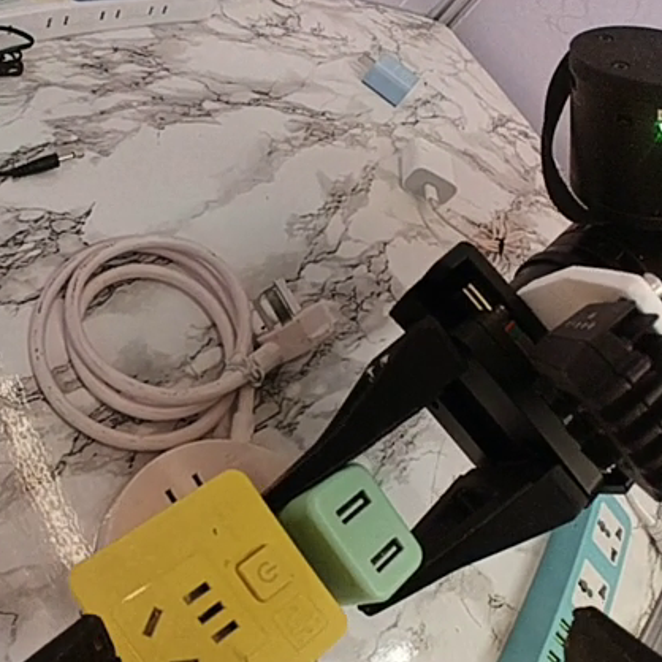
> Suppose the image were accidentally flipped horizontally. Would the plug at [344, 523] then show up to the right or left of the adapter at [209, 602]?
left
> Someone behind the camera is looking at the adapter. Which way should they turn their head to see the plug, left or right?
right
